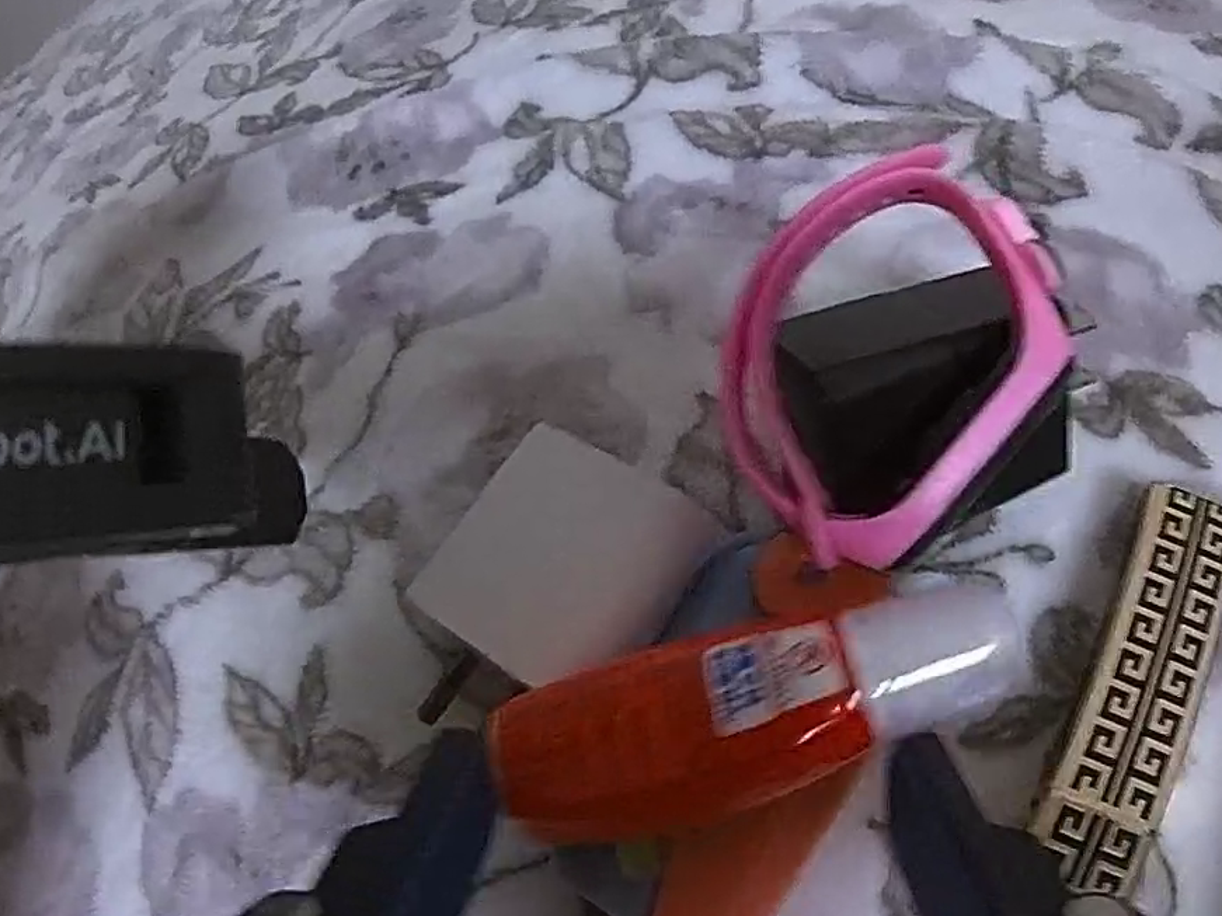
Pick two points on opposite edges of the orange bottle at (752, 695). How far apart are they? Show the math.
True size: about 2.4 cm
Edges: (730, 629), (786, 793)
Apparent size = sqrt((786 - 730)^2 + (793 - 629)^2) = 173 px
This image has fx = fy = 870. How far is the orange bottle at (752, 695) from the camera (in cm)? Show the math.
Distance from the camera = focal length * true size / apparent size = 870 * 2.4 / 173 = 12.1 cm
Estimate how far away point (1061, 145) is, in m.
0.212
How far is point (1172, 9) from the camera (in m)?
0.245
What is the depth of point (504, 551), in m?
0.150
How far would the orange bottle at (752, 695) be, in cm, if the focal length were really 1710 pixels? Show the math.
Distance from the camera = focal length * true size / apparent size = 1710 * 2.4 / 173 = 23.7 cm
